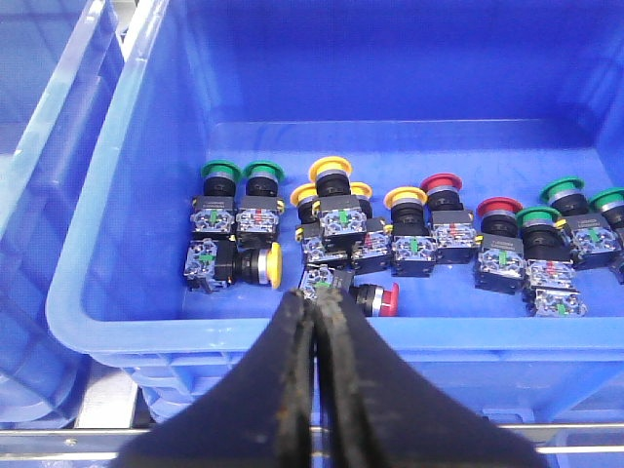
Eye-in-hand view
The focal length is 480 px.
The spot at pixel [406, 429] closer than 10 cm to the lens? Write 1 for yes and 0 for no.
1
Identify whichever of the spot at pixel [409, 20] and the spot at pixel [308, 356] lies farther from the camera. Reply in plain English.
Probably the spot at pixel [409, 20].
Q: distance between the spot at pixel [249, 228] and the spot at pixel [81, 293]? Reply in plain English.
The distance is about 18.9 cm.
